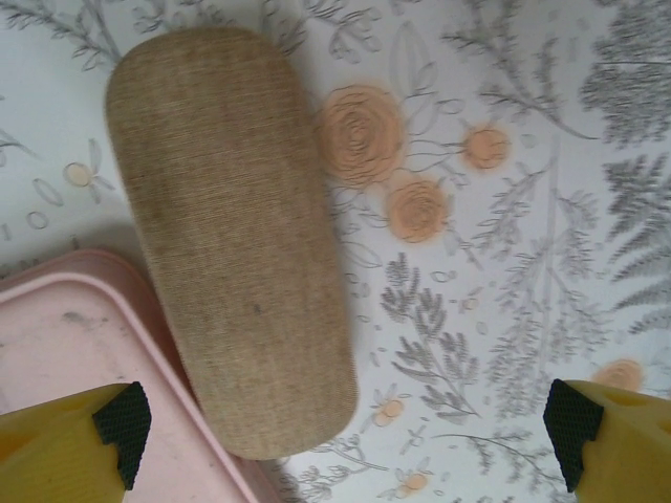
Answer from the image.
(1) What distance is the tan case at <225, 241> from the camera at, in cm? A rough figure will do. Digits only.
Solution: 12
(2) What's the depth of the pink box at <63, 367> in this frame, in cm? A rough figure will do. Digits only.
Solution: 13
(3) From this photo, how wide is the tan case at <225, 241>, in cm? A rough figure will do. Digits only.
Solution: 6
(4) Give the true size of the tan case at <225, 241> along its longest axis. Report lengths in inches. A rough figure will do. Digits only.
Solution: 6
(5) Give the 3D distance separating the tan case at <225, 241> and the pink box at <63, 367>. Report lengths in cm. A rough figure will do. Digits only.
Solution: 7
